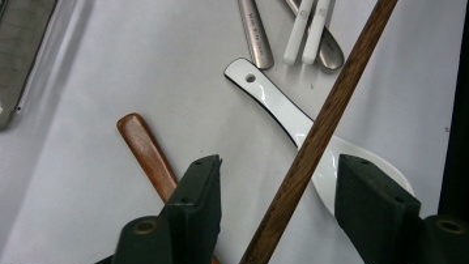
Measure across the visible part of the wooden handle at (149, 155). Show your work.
True span ≈ 1.4 cm
Edge pixels: (138, 163), (159, 150)
Span in the image = √((159 − 138)² + (163 − 150)²) = 25 px
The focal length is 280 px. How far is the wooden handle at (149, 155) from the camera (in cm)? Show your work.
Depth = focal length × true span ÷ span in the image = 280 × 1.4 ÷ 25 = 15.7 cm
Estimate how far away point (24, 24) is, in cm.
16.7
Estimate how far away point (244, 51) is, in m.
0.182
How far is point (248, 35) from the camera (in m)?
0.181
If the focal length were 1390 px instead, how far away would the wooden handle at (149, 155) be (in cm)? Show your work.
Depth = focal length × true span ÷ span in the image = 1390 × 1.4 ÷ 25 = 77.8 cm
